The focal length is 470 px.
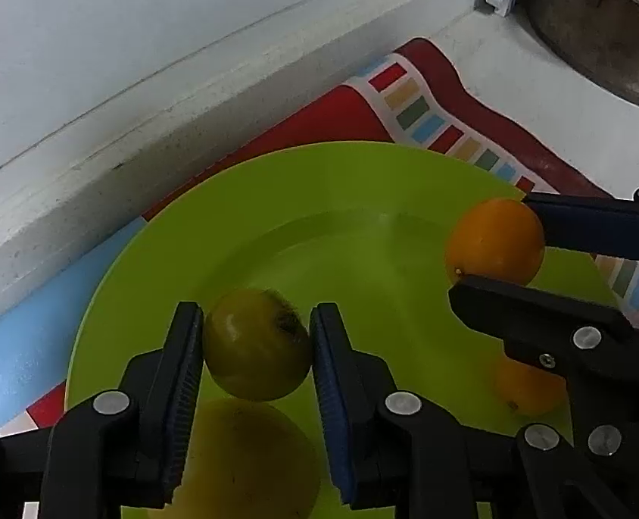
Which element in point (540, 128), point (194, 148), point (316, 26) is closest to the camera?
point (194, 148)

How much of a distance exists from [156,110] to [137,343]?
9.8 cm

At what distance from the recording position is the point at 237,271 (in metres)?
0.186

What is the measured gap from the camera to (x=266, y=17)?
0.661 ft

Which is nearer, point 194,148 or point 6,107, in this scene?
point 6,107

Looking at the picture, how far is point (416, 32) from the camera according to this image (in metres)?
0.286

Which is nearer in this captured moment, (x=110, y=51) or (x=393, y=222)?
(x=110, y=51)

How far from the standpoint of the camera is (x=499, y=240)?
0.134 meters

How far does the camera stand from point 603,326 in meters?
0.096

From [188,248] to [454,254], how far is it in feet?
0.337

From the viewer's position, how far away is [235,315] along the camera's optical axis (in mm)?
106

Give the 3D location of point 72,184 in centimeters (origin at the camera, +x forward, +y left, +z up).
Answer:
(16.3, 9.7, 2.8)

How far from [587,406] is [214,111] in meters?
0.180

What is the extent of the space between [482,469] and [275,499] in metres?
0.061

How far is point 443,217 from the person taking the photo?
20.2 cm

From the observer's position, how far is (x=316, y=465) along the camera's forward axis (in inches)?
4.98

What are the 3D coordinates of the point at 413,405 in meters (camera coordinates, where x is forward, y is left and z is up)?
(0.083, -0.018, -0.027)
